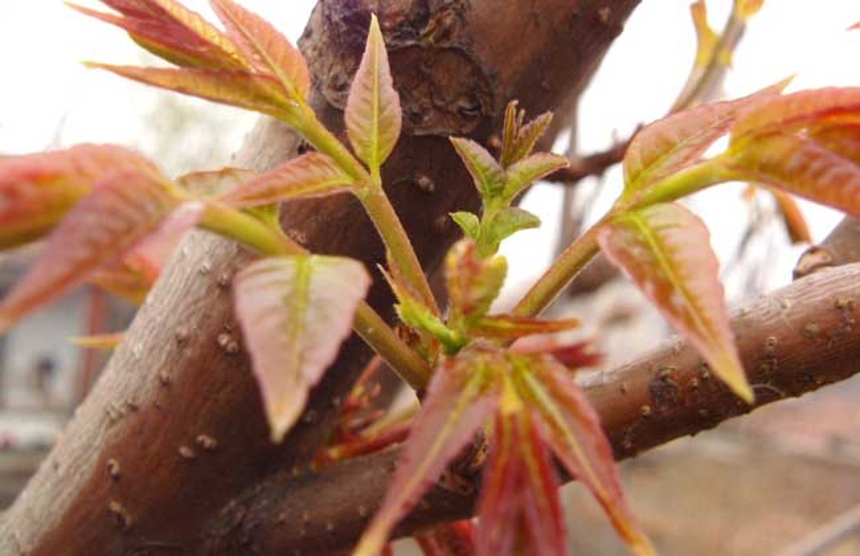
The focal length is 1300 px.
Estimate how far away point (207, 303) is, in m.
0.30
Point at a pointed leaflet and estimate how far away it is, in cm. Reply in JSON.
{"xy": [211, 86], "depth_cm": 23.2}
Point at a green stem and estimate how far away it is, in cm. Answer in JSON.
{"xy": [363, 314], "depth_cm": 22.7}
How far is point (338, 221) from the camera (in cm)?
29.8
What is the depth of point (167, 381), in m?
0.31
